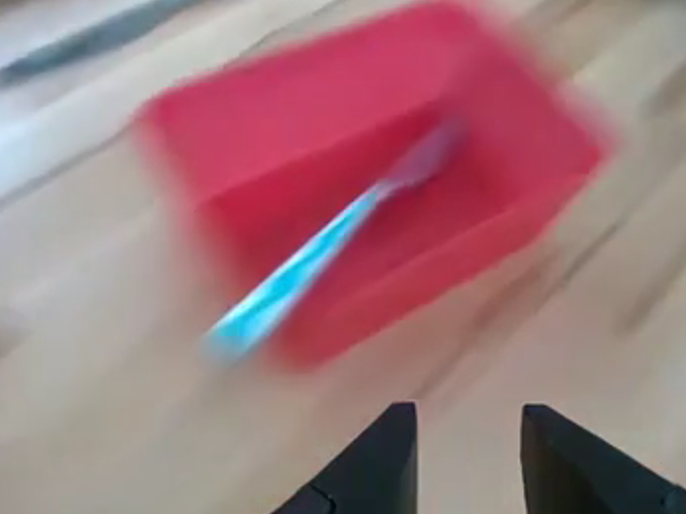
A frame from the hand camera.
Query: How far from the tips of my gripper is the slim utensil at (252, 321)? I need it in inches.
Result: 4.8
